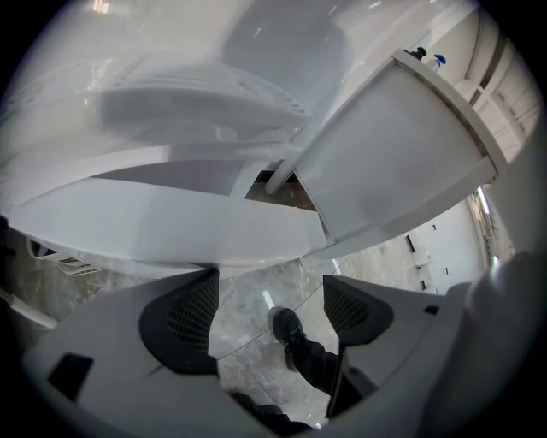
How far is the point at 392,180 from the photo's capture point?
277 millimetres

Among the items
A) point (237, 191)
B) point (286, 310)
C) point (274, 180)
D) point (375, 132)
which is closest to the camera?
point (237, 191)

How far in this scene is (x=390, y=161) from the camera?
271 mm

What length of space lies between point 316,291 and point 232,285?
15.64 inches

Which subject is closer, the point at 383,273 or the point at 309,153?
the point at 309,153

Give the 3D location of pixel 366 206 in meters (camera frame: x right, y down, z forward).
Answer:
(0.284, -0.031, 0.351)

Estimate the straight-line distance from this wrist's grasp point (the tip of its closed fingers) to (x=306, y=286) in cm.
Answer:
51.8

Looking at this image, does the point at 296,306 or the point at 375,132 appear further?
the point at 296,306

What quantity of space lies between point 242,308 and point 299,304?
0.806 feet

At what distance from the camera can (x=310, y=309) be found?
487 millimetres

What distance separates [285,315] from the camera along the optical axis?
0.39m

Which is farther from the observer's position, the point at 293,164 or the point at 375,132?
the point at 293,164

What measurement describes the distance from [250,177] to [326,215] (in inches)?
14.10

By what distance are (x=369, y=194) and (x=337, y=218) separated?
141 mm

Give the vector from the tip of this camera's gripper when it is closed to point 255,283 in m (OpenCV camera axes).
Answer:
(-0.079, 0.189, 0.323)

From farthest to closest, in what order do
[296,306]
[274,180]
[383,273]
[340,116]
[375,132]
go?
[383,273] > [274,180] > [296,306] > [340,116] > [375,132]

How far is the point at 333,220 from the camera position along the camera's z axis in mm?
452

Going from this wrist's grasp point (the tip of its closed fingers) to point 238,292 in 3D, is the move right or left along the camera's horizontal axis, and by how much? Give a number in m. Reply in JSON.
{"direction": "left", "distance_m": 0.131}

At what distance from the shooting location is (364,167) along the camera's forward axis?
33.2 cm

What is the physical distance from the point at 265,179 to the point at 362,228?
1.643 ft

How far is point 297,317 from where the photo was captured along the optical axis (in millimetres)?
398

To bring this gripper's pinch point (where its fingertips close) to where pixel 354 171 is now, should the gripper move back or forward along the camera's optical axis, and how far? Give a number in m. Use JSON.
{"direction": "forward", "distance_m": 0.250}

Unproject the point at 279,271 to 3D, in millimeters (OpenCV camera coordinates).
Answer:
(22, 227, 506)

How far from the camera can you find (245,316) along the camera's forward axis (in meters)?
0.36

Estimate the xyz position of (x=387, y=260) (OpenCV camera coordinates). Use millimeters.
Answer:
(1370, 534, 1225)

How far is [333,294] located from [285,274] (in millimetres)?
483

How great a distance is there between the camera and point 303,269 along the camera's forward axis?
572mm
